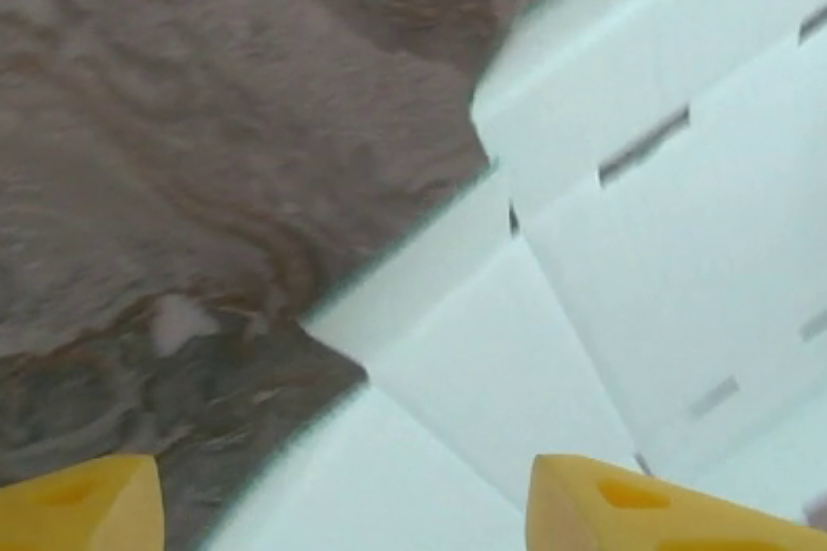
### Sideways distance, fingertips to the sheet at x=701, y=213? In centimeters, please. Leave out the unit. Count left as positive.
-7.8

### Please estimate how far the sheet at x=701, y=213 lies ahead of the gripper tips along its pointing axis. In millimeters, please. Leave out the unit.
91

